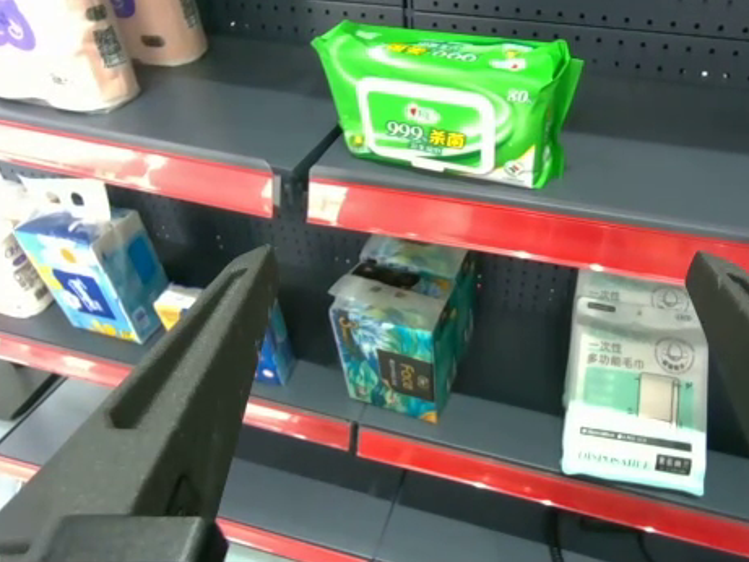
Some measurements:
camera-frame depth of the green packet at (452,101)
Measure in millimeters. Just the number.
389

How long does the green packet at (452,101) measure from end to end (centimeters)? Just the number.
18.4

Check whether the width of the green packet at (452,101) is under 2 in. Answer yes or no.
No

